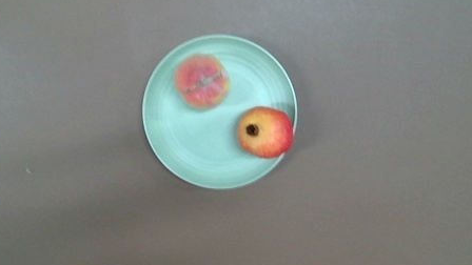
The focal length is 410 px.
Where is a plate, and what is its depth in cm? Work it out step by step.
Location: (193, 142)
Edge pixels: (191, 182), (246, 39)
Size in pixels = sqrt((246 - 191)^2 + (182 - 39)^2) = 153 px
Actual size ≈ 22.5 cm
Depth = focal length * actual size / size in pixels = 410 * 22.5 / 153 = 60.3 cm
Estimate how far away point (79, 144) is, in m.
0.628
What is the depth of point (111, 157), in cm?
63.1
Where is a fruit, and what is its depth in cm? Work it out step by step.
Location: (266, 131)
Edge pixels: (237, 132), (293, 132)
Size in pixels = 293 - 237 = 56 px
Actual size ≈ 7.7 cm
Depth = focal length * actual size / size in pixels = 410 * 7.7 / 56 = 56.4 cm
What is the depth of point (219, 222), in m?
0.645
